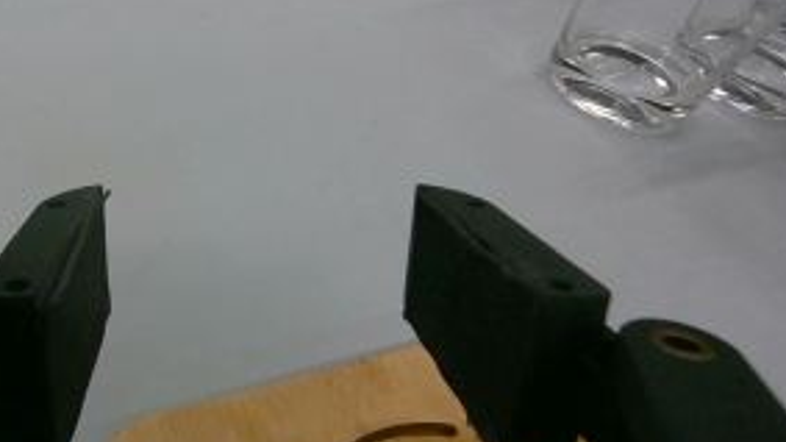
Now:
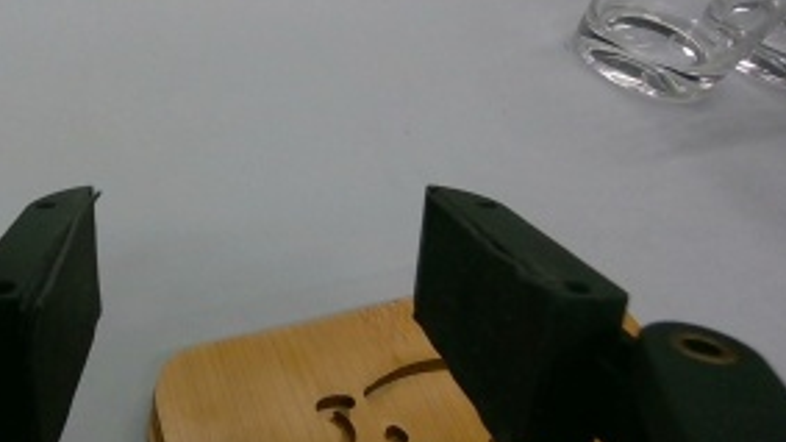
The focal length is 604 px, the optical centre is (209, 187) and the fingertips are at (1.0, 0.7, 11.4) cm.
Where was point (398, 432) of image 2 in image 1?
out of view
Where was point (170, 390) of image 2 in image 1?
out of view
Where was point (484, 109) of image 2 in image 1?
[456, 143]
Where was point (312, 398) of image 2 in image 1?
out of view
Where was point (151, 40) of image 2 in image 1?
[115, 68]
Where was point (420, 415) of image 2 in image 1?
out of view
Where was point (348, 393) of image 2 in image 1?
out of view
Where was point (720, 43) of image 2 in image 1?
[692, 72]
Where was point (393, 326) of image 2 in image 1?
[357, 389]
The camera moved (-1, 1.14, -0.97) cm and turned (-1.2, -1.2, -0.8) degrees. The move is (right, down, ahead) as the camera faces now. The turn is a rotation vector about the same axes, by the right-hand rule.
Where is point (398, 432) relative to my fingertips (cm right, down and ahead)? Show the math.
Match in image 1: out of view, so can't triangulate
Estimated depth: about 15.2 cm
Right of the camera = (x - centre x) * depth / focal length = (398 - 209) * 15.2 / 604 = 4.8 cm
Down from the camera = (y - centre y) * depth / focal length = (432 - 187) * 15.2 / 604 = 6.2 cm
From the fingertips = (right, down, depth) - fingertips = (4.8, 6.2, 15.2) - (1.0, 0.7, 11.4) = (3.8, 5.5, 3.8) cm
Between the fingers? no
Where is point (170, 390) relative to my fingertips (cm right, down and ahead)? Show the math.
Match in image 1: out of view, so can't triangulate
Estimated depth: about 15.5 cm
Right of the camera = (x - centre x) * depth / focal length = (170 - 209) * 15.5 / 604 = -1.0 cm
Down from the camera = (y - centre y) * depth / focal length = (390 - 187) * 15.5 / 604 = 5.2 cm
From the fingertips = (right, down, depth) - fingertips = (-1.0, 5.2, 15.5) - (1.0, 0.7, 11.4) = (-2.0, 4.5, 4.1) cm
Between the fingers? no
